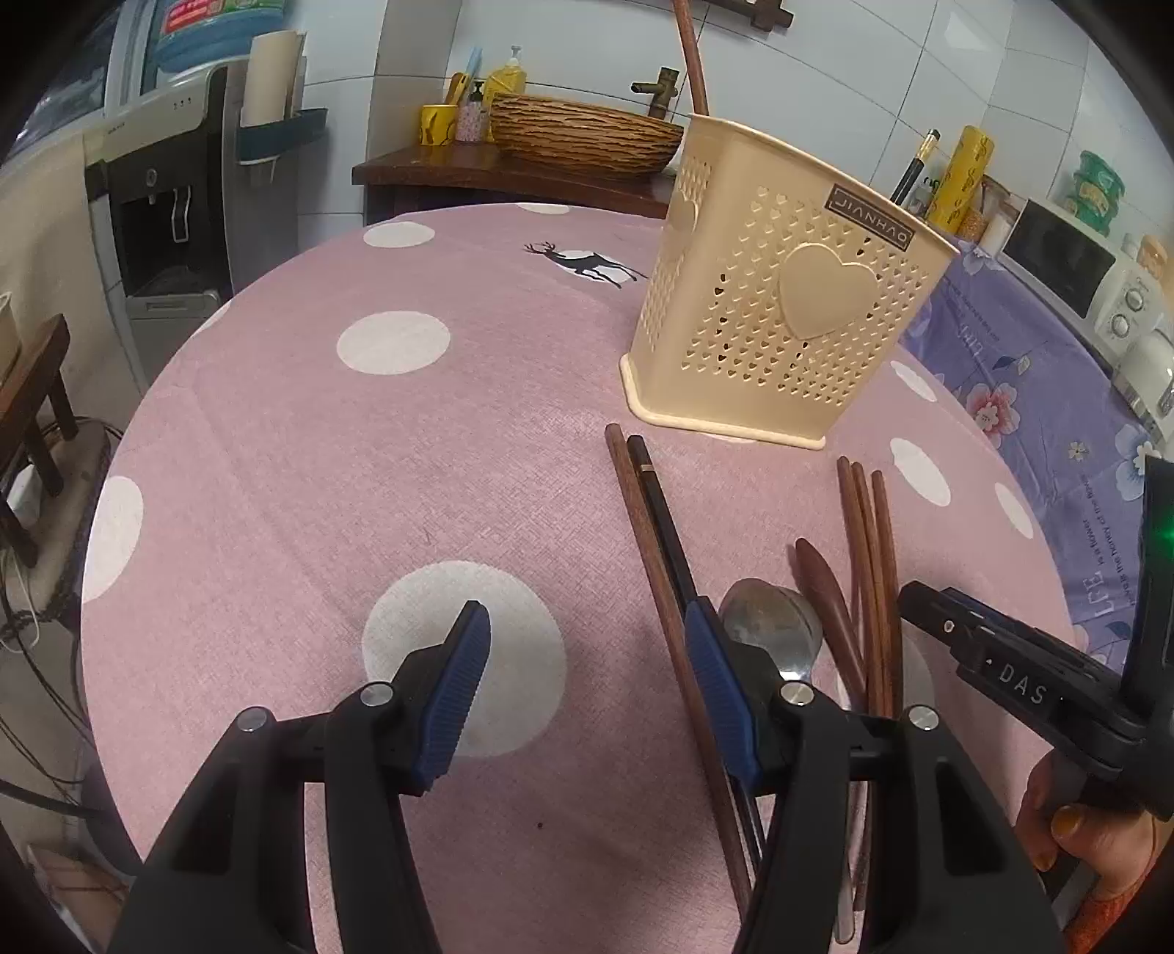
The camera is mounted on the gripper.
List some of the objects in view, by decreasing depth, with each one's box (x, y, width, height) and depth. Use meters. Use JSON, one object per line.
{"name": "yellow cup", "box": [419, 104, 40, 41], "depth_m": 0.707}
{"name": "brown woven basin", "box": [491, 94, 193, 82], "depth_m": 0.580}
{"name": "brown wooden chopstick", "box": [872, 470, 32, 247], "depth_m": 0.195}
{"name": "metal spoon", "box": [719, 578, 104, 103], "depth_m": 0.169}
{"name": "beige plastic basket", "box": [621, 116, 336, 333], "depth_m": 0.168}

